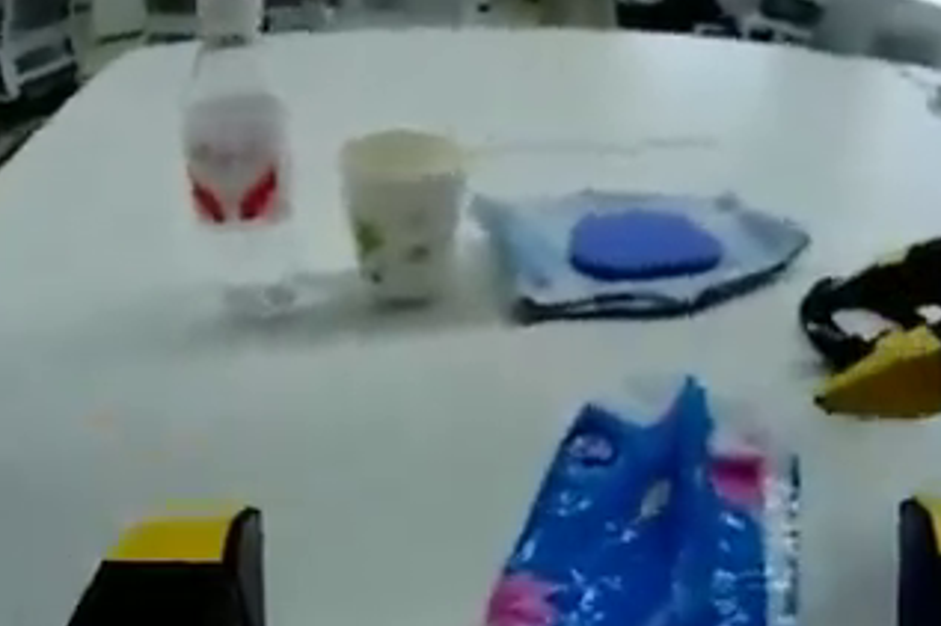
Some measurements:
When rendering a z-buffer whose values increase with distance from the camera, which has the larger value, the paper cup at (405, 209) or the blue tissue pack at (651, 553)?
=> the paper cup
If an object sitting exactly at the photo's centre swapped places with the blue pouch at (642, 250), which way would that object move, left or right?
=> right
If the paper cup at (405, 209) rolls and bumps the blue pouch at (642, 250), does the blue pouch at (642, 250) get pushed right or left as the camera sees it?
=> right
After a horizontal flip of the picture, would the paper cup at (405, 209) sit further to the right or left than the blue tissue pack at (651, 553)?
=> right
